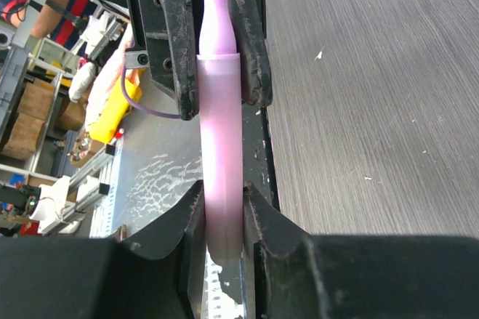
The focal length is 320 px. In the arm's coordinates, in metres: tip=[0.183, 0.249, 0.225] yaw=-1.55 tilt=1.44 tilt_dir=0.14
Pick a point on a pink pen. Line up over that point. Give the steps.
Pink pen: pixel (219, 78)
Spot straight below the gripper: (388, 251)
Error right in the image ≈ 0.044 m (measured in the arm's xy plane; from this camera angle, the point appears left of the landing spot)
Error up in the image ≈ 0.009 m
Image right, in the arm's axes = (cos(yaw), sin(yaw)) = (cos(-1.55), sin(-1.55)) = (0.021, -1.000)
Image up, in the arm's axes = (-sin(yaw), cos(yaw)) = (1.000, 0.021)
Move = error right × image right + error up × image up = 0.044 × (0.021, -1.000) + 0.009 × (1.000, 0.021) = (0.010, -0.044) m
Goal = tip + move = (0.183, 0.249) + (0.010, -0.044) = (0.193, 0.205) m
Distance to move = √(0.010² + (-0.044)²) = 0.045 m
Lined up already (within 0.02 m)? 0.045 ≥ 0.02, so no
